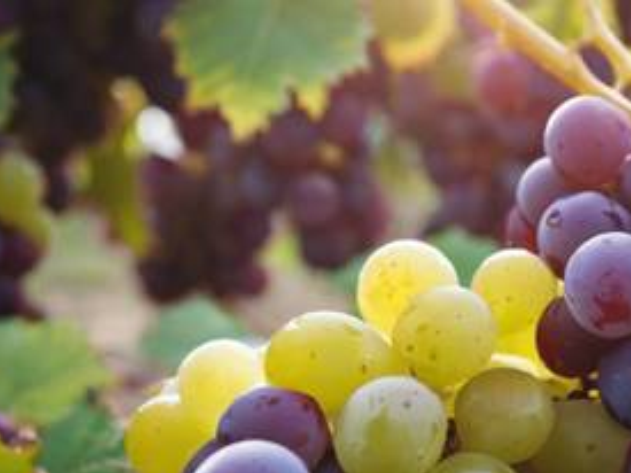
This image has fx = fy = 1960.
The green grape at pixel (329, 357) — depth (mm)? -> Around 310 mm
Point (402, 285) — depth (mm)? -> Around 332 mm
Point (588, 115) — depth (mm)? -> Around 347 mm
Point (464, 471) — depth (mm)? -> Around 301 mm
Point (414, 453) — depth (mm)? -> Around 298 mm
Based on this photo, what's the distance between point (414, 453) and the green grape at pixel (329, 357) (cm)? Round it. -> Around 2 cm
